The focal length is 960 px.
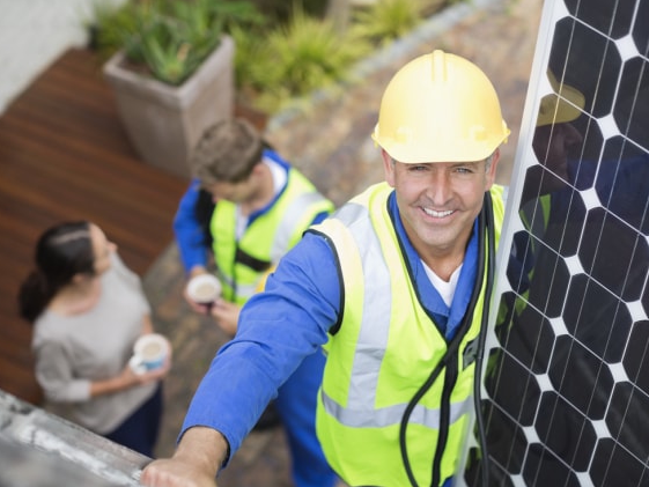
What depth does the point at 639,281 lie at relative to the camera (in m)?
1.98

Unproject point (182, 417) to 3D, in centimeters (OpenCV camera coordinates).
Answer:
(-77, 94, 519)

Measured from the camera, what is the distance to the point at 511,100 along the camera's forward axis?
273 inches

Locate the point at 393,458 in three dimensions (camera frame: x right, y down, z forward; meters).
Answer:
(0.21, 0.66, 2.90)

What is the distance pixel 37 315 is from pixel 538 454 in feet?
7.33

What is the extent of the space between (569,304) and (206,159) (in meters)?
2.07

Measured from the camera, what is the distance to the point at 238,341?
2261 millimetres

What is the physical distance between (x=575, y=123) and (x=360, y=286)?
0.78 m

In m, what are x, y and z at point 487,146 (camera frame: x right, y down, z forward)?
(0.38, -0.23, 2.25)

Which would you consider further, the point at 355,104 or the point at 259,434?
the point at 355,104

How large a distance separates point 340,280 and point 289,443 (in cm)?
220

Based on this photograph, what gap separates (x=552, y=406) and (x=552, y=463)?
22 centimetres

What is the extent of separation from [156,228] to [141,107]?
31.9 inches

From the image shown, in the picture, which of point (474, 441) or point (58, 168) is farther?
point (58, 168)

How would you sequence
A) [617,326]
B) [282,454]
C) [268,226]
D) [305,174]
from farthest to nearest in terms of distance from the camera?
[305,174] → [282,454] → [268,226] → [617,326]

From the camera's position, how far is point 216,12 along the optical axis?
24.1ft

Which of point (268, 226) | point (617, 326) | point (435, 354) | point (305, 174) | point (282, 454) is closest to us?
point (617, 326)

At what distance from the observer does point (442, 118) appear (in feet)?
7.27

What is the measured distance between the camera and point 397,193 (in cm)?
245

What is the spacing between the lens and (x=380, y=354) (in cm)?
257

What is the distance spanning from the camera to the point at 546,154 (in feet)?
6.65

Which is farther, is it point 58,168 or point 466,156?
point 58,168

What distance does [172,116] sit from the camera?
20.4 ft
